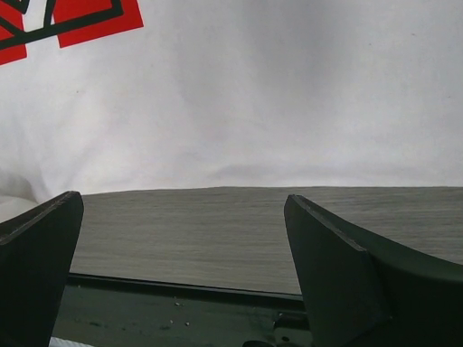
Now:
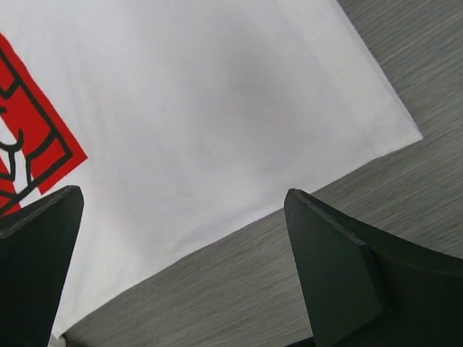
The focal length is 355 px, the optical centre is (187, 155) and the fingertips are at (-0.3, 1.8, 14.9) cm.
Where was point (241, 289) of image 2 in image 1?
[272, 236]
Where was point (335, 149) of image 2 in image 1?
out of view
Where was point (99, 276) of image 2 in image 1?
[108, 164]
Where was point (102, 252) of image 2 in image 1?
[121, 144]
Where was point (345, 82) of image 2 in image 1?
out of view
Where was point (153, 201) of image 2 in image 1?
[212, 115]
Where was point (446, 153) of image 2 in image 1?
out of view
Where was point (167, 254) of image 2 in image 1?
[202, 176]
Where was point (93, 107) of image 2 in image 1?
out of view
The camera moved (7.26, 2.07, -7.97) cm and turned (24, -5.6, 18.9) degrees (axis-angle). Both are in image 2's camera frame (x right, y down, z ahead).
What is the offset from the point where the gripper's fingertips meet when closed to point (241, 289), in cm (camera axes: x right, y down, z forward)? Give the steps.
In image 1: (272, 236)
Lens distortion: small
Without the rotation = (272, 236) rotated by (-24, 5.6, -18.9) degrees = (386, 374)
Disparity in x = 386 − 241 = 145 px
Pixels from centre = 386 − 187 = 199 px
Depth = (focal length × move right − pixels from centre × move ahead) / disparity = (355 × 7.26 − 199 × (-7.97)) / 145 = (2577.3 − (-1586.03)) / 145 = 4163.33 / 145 = 28.7 cm
Right of the camera = (x − centre x) × depth / focal length = (241 − 187) × 28.7 / 355 = 4.4 cm
Down from the camera = (y − centre y) × depth / focal length = (289 − 155) × 28.7 / 355 = 10.8 cm
From the fingertips = (right, down, depth) − fingertips = (4.4, 10.8, 28.7) − (-0.3, 1.8, 14.9) = (4.7, 9.0, 13.8) cm
Would closing now pinch that exact spot? no
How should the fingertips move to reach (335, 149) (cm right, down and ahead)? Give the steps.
In image 1: out of view, so can't triangulate
Depth by eye ≈ 23.9 cm
Right of the camera = (x − centre x) × depth / focal length = (335 − 187) × 23.9 / 355 = 10.0 cm
Down from the camera = (y − centre y) × depth / focal length = (149 − 155) × 23.9 / 355 = -0.4 cm
From the fingertips = (right, down, depth) − fingertips = (10.0, -0.4, 23.9) − (-0.3, 1.8, 14.9) = (10.3, -2.2, 9.0) cm
Would closing now pinch that exact spot? no
